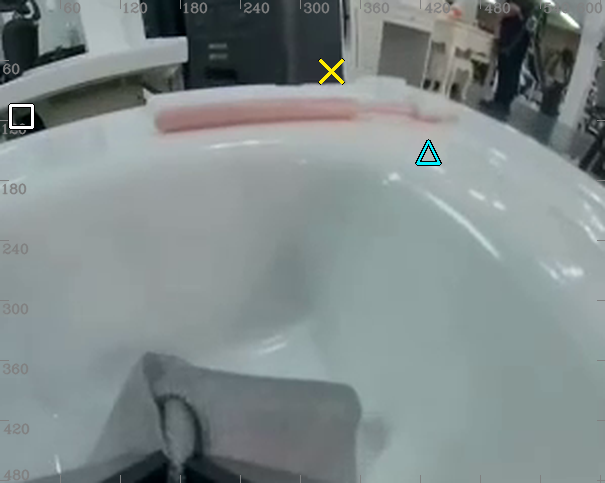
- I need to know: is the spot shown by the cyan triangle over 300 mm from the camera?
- no
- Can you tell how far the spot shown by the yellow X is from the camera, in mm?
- 1182 mm, roughly.
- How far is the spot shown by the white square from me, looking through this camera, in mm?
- The depth is 492 mm.
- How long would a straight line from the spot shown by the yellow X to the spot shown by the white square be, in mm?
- About 1052 mm.
